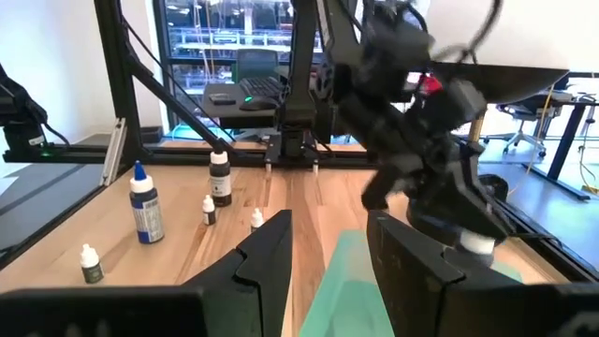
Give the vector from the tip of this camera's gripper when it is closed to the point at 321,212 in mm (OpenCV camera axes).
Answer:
(20, 57, 424)

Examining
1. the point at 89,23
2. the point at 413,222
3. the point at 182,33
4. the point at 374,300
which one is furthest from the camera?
the point at 182,33

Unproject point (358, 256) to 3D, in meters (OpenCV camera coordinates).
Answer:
(0.077, 0.121, 0.428)

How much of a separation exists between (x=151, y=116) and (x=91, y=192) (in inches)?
120.24

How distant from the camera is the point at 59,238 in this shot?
437mm

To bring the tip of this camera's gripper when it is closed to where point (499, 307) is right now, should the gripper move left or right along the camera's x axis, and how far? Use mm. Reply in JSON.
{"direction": "right", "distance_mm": 18}

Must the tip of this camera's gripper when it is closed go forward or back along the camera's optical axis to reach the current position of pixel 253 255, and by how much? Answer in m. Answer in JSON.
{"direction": "back", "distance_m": 0.038}

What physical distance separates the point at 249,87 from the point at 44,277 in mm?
988

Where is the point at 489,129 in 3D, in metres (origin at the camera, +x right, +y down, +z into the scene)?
(2.089, -0.452, 3.401)

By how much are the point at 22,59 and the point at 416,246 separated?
357.2 centimetres

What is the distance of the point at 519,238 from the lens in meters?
0.47

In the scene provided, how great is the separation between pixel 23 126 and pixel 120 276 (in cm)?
51.5

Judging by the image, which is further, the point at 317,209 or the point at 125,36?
the point at 125,36

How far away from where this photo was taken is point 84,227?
0.46 m

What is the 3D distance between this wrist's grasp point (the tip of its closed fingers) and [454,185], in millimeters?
195

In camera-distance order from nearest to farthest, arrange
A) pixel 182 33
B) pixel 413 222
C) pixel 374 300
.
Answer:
pixel 374 300 → pixel 413 222 → pixel 182 33

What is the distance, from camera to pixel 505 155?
3.32m

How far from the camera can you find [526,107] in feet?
9.40

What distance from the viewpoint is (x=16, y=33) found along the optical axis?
2.48 metres

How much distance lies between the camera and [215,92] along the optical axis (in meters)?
1.16

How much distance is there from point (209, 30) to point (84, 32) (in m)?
1.14

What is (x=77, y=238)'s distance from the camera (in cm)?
43.9

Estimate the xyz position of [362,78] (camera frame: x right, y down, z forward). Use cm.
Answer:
(5.7, -8.9, 29.6)

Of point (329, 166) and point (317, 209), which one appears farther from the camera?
point (329, 166)

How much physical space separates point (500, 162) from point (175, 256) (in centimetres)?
347.7

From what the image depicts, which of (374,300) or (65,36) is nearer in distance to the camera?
(374,300)

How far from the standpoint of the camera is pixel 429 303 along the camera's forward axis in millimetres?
64
